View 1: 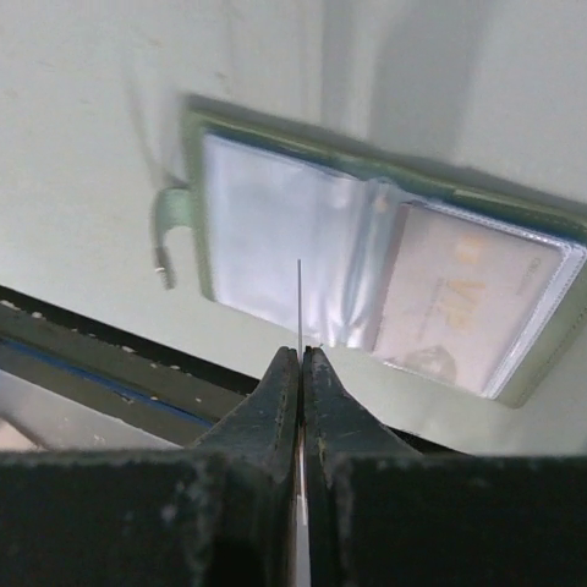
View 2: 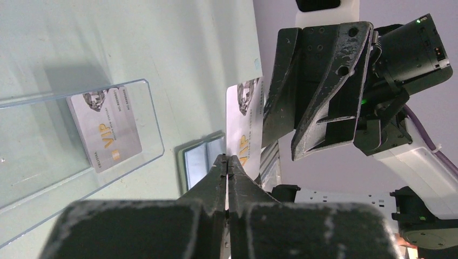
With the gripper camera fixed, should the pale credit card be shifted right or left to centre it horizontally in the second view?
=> right
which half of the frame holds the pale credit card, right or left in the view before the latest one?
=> right
